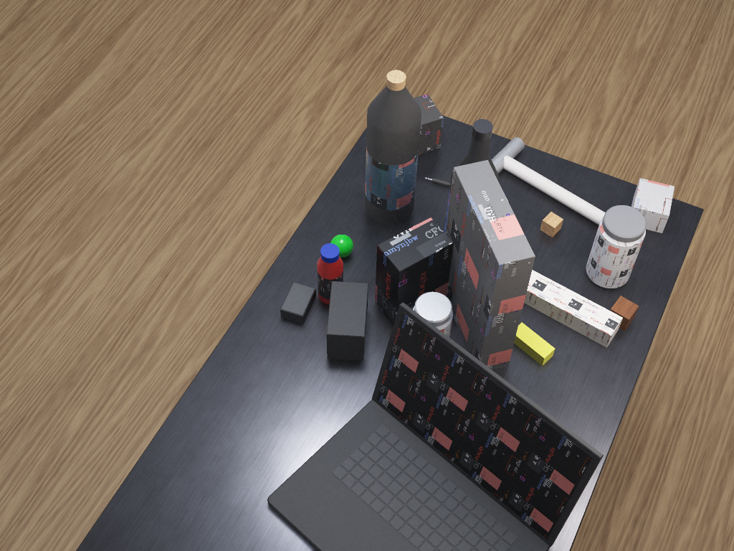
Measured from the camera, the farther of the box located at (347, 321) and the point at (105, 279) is the point at (105, 279).
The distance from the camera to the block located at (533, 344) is 1.66m.
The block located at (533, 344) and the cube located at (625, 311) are 0.17m apart.
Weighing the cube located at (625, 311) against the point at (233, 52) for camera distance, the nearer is the cube located at (625, 311).
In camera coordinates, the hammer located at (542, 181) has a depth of 1.87m.
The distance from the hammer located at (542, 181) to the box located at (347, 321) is 0.49m.
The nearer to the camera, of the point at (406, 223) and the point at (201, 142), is the point at (406, 223).
